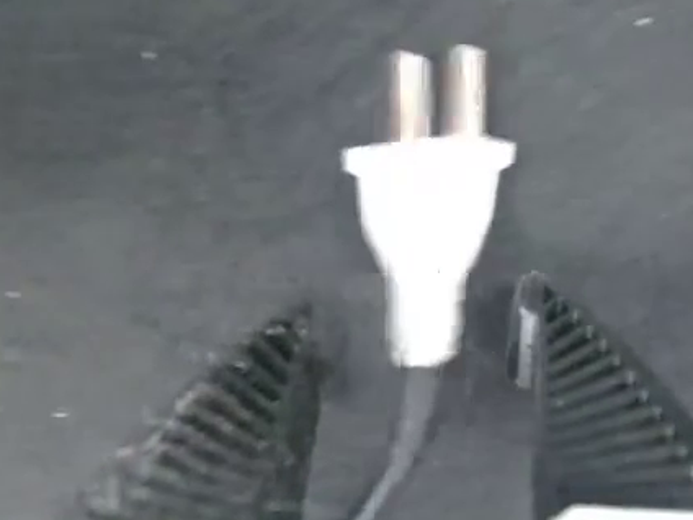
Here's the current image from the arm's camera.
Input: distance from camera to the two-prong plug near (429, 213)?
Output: Estimated at 117 millimeters.
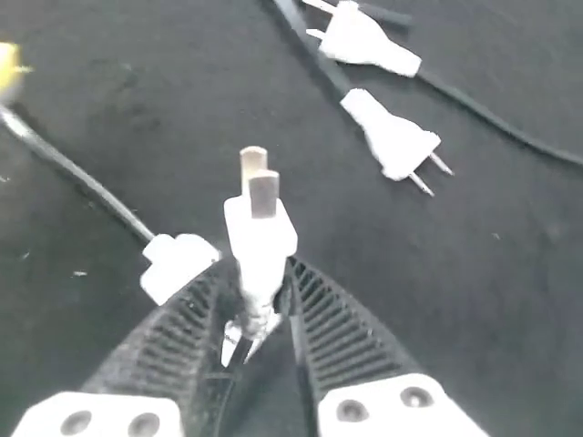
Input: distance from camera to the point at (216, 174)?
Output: Estimated at 175 millimeters.
